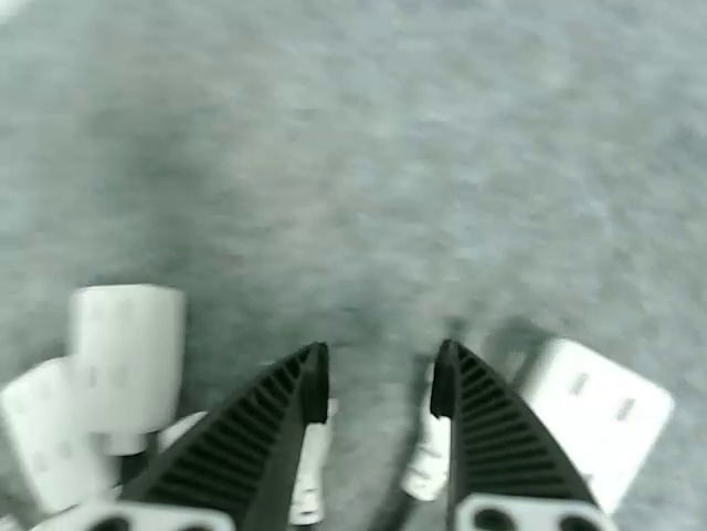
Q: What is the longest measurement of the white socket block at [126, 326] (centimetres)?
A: 5.6
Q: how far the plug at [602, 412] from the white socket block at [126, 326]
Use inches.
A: 5.6
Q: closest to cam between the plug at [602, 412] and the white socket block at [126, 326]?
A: plug
